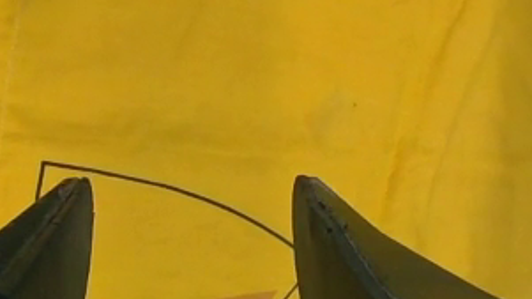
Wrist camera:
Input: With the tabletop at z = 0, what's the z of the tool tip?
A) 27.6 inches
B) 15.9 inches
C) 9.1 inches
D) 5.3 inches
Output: D
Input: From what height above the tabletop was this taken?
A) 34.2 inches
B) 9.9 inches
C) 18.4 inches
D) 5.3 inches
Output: B
